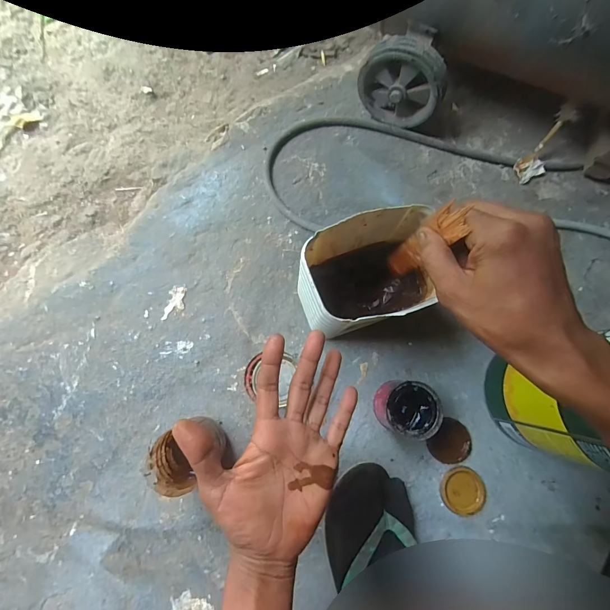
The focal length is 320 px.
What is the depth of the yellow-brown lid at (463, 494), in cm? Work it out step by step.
Endpoints: (463, 466), (463, 517)
True size ≈ 7.4 cm
Size in the image = 517 - 466 = 51 px
Distance from the camera = focal length × true size / size in the image = 320 × 7.4 / 51 = 46.4 cm
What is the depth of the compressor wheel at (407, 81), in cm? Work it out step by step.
Endpoints: (407, 33), (407, 129)
True size ≈ 15.2 cm
Size in the image = 129 - 33 = 96 px
Distance from the camera = focal length × true size / size in the image = 320 × 15.2 / 96 = 50.7 cm
